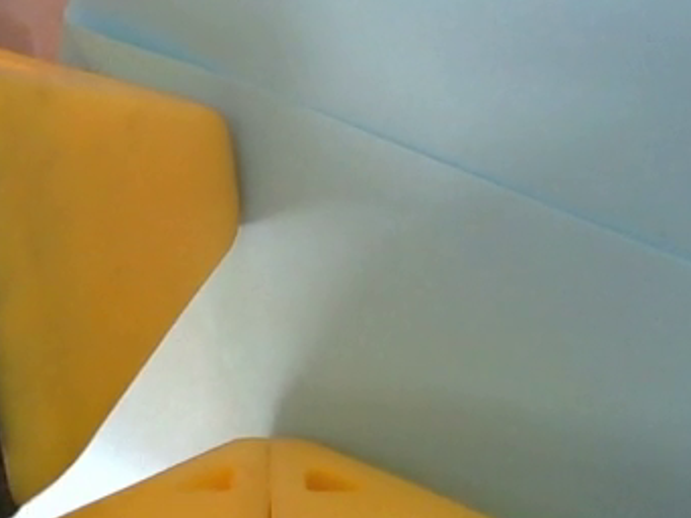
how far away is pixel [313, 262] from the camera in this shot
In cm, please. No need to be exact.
9 cm.
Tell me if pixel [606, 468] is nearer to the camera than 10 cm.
Yes.
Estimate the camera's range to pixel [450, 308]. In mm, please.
82 mm.
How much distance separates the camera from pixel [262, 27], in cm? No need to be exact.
8 cm.
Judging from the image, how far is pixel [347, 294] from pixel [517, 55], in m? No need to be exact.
0.03 m.
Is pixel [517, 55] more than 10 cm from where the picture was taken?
No.
